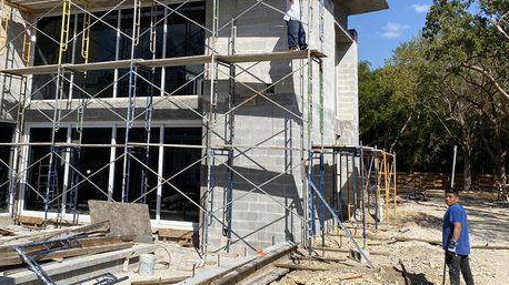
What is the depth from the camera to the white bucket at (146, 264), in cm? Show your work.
Edge pixels: (147, 253), (147, 275)
Real size across the line of sight ~ 36.8 cm
Size in pixels = 275 - 253 = 22 px
Focal length ~ 520 px
Distance = focal length * real size / size in pixels = 520 * 36.8 / 22 = 869.8 cm
